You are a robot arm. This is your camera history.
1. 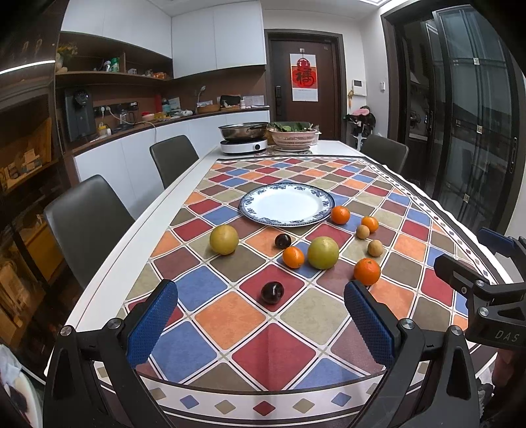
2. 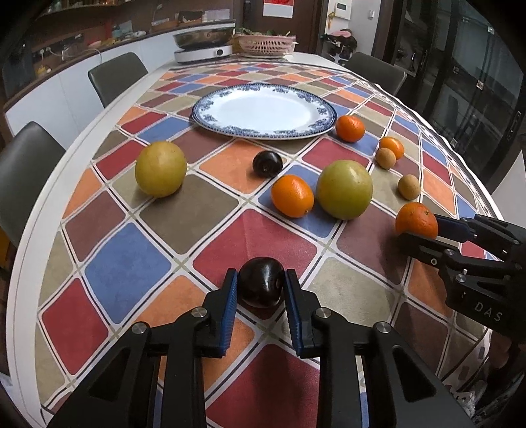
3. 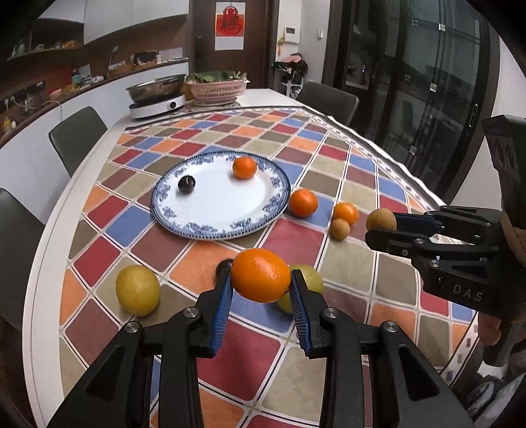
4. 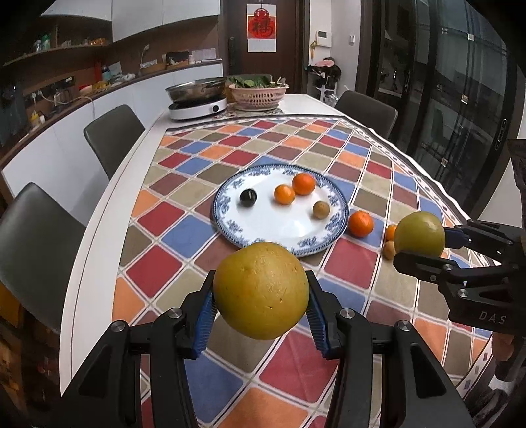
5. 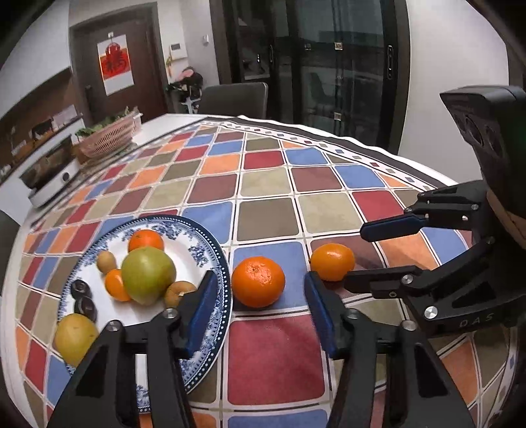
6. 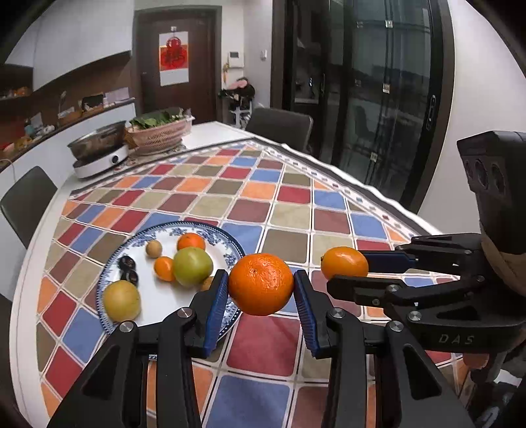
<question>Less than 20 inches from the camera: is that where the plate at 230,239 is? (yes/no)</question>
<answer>yes</answer>
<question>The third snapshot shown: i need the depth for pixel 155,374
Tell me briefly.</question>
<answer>I'd estimate 5.0 inches.</answer>
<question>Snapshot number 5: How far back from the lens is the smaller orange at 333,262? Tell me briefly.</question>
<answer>That's 5.8 inches.</answer>
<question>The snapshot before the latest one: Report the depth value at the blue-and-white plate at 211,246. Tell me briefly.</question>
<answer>7.2 inches or so.</answer>
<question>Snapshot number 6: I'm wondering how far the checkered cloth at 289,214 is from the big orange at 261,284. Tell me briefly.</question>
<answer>They're about 10.2 inches apart.</answer>
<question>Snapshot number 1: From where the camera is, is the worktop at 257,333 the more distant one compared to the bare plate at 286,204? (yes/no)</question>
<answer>no</answer>
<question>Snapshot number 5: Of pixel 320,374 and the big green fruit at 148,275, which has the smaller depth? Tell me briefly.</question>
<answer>That's pixel 320,374.</answer>
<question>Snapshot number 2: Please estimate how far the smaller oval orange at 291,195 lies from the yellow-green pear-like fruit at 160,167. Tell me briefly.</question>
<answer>Straight line: 4.1 inches.</answer>
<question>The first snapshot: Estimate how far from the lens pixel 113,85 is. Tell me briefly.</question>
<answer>The depth is 41.7 inches.</answer>
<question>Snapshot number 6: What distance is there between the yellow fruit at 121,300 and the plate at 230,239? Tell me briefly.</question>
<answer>Estimated: 6.6 inches.</answer>
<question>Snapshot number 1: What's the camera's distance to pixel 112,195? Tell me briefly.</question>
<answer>Maybe 28.2 inches.</answer>
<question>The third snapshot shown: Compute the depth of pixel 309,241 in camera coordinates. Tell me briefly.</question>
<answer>Depth: 9.9 inches.</answer>
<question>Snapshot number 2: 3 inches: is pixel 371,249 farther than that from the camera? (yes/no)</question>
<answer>yes</answer>
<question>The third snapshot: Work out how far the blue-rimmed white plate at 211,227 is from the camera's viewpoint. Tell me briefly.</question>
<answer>Roughly 9.7 inches.</answer>
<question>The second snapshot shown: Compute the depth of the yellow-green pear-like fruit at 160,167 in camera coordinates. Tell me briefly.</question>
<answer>The depth is 5.6 inches.</answer>
